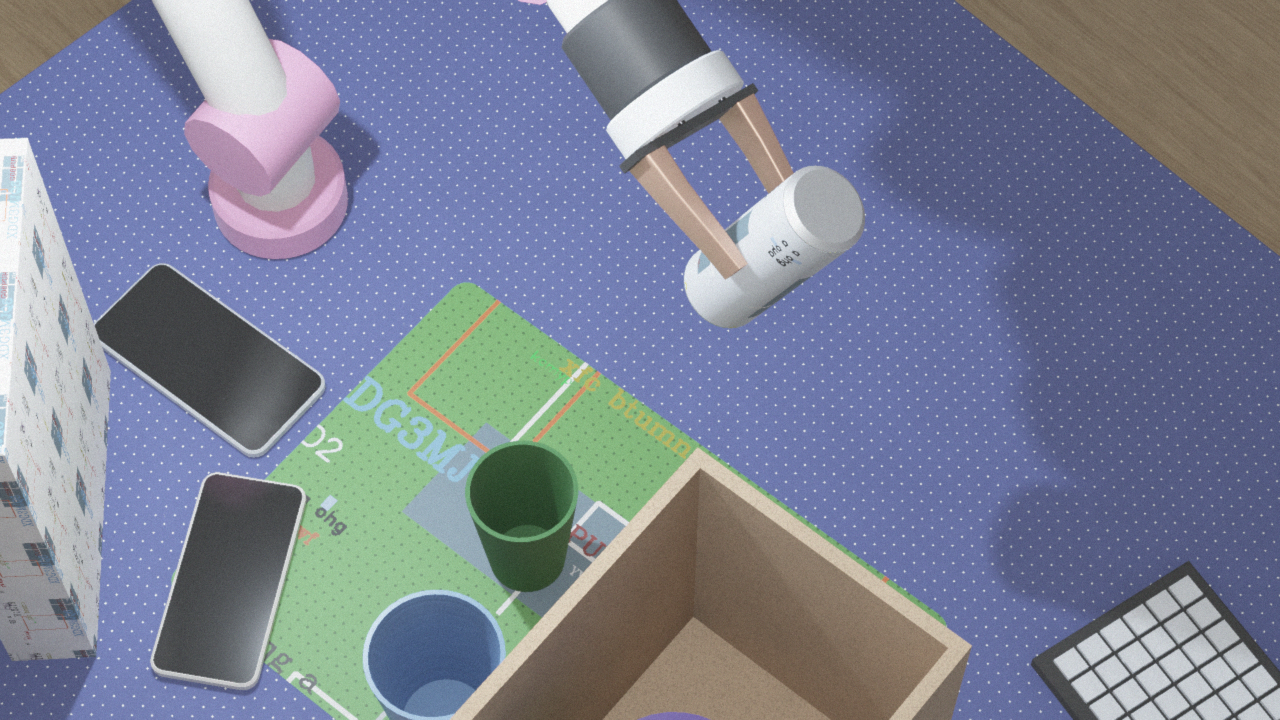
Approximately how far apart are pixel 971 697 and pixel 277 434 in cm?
50.1

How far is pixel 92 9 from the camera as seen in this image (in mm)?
3160

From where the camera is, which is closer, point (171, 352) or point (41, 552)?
point (41, 552)

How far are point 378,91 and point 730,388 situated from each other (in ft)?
1.176

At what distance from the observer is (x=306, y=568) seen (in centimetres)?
176.9

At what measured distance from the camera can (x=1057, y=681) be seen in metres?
1.715

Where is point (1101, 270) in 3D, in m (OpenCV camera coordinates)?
(0.329, -0.064, 1.884)

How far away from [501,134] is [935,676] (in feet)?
2.047

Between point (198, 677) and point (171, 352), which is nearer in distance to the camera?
point (198, 677)

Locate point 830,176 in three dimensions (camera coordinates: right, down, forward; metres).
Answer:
(0.108, -0.104, 1.506)

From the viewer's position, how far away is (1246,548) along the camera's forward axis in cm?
177.8

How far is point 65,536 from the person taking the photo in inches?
65.01

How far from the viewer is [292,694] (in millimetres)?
1726

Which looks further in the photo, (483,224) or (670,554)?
(483,224)

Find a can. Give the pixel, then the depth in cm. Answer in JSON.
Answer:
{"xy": [778, 246], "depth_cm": 150.4}

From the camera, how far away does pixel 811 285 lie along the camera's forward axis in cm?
187.8

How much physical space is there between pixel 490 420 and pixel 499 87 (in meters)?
0.280

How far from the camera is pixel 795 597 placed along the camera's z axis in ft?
5.264
